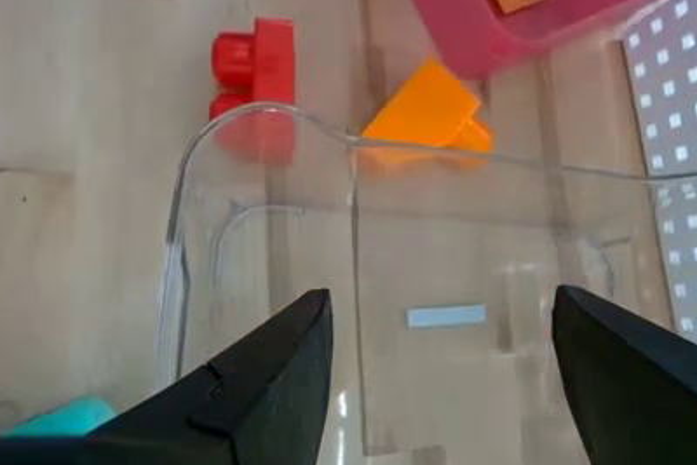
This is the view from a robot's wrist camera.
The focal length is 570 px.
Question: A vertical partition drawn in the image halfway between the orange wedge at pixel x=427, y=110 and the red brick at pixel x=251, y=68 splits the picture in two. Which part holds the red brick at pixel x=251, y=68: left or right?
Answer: Left.

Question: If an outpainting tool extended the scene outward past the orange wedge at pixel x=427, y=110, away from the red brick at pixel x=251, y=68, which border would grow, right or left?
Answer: Right.

